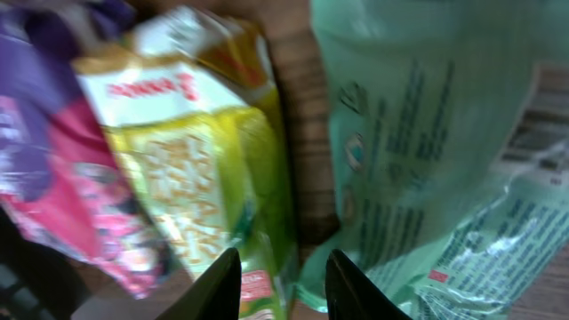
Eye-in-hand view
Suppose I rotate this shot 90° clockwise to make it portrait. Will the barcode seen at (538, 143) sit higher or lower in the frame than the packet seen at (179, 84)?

Lower

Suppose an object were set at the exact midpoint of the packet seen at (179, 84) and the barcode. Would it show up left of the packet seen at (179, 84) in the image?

No

